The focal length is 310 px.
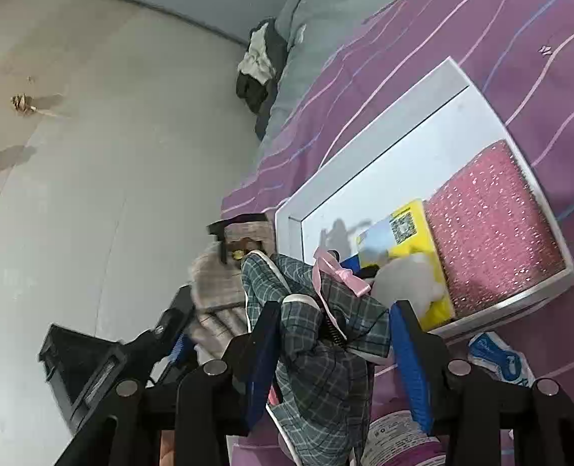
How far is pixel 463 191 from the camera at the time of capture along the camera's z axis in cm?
17.9

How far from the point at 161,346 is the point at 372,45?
1.182 ft

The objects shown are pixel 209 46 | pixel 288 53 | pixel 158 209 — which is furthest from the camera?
pixel 209 46

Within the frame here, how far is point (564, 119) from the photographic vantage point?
4.97 inches

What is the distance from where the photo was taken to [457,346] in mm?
168

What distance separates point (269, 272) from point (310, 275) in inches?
1.05

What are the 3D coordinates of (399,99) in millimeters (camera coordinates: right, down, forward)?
(94, -116, 235)

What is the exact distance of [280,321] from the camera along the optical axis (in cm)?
10.8

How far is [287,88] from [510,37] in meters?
0.470

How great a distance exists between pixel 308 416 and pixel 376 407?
148 mm

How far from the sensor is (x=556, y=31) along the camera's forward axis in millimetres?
118

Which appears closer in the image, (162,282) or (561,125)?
(561,125)

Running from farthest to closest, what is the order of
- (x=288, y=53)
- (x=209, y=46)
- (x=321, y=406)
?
(x=209, y=46), (x=288, y=53), (x=321, y=406)

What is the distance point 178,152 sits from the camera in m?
0.687

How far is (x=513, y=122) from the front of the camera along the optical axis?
16.9cm

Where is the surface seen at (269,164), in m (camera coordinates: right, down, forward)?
(-0.028, -0.103, 0.460)

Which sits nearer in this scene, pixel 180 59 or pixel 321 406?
pixel 321 406

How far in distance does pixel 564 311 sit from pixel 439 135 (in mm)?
176

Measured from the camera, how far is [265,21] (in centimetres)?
86.1

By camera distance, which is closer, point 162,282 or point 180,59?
point 162,282

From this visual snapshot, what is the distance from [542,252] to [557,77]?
126 mm

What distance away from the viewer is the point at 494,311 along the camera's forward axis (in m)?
0.127

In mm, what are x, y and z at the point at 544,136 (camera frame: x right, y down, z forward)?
(168, -65, 144)
